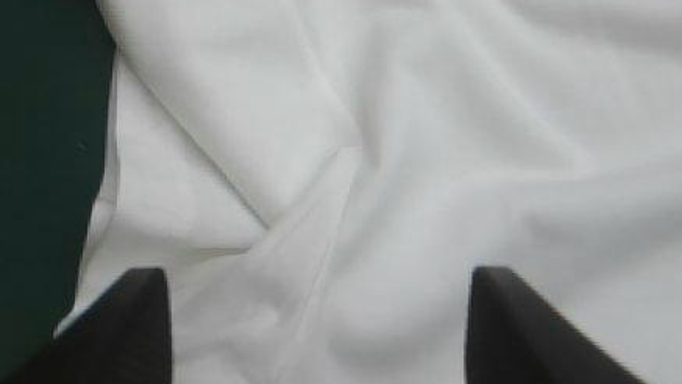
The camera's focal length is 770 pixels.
gap fingertips the T-shirt seen at (481, 19)	16.8 centimeters.
